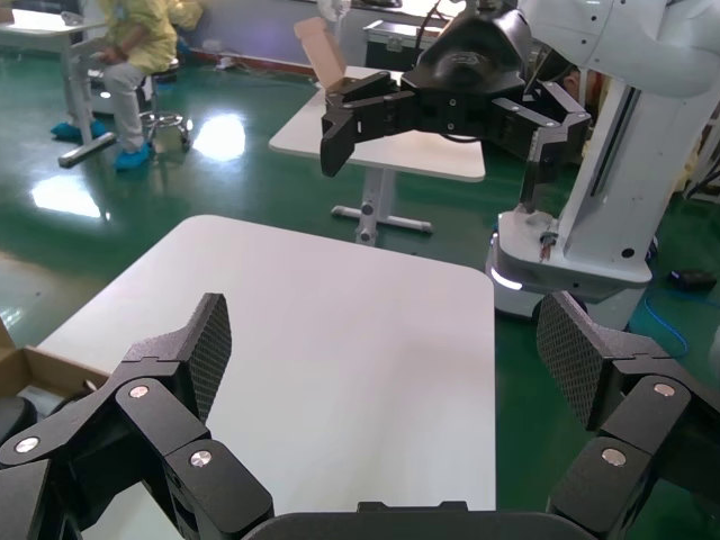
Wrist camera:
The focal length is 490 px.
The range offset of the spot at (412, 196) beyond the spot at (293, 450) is 2.4 meters.
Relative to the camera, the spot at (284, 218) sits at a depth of 2.5 meters.
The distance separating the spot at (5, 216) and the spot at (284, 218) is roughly 1.3 meters.
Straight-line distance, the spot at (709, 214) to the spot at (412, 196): 2.0 meters.
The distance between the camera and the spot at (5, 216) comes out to 2.2 meters.
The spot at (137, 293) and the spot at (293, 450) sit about 0.4 meters from each other.
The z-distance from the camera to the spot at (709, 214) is 3.2 meters.
